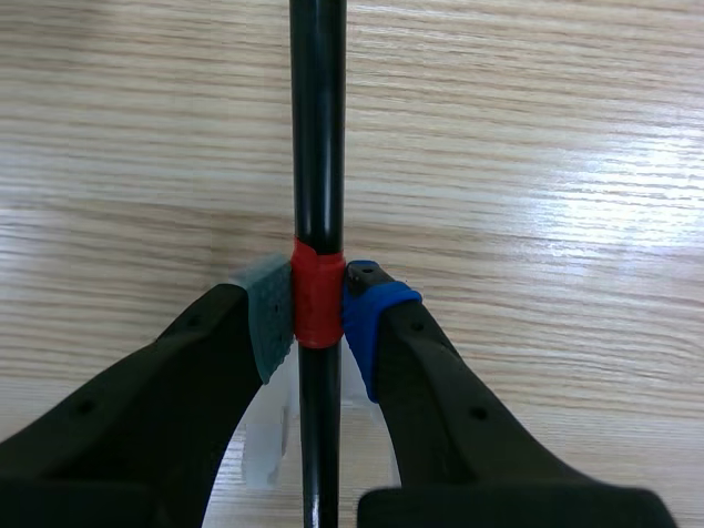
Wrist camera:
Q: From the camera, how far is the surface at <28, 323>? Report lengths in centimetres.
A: 18.0 cm
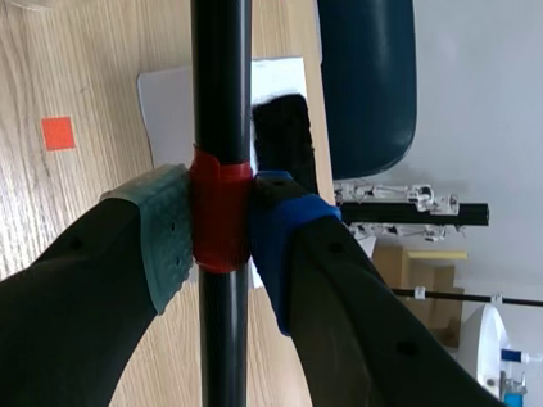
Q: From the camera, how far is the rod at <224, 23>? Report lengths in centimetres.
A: 9.4 cm
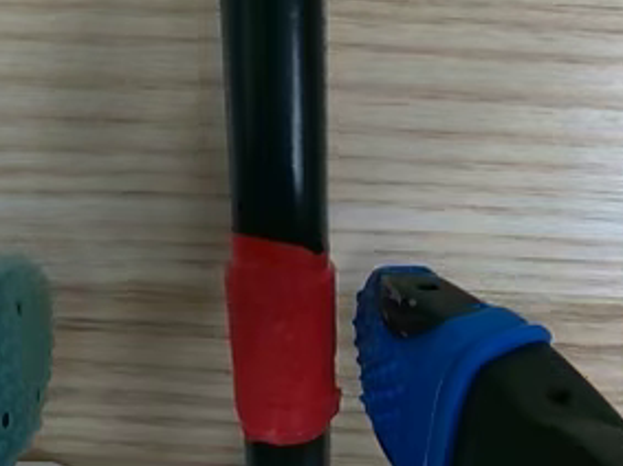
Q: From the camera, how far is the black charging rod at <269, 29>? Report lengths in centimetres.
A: 7.8 cm
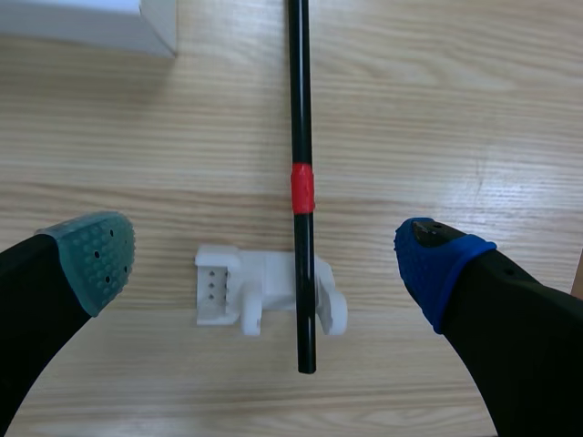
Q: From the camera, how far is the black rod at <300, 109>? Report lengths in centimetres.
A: 20.2 cm
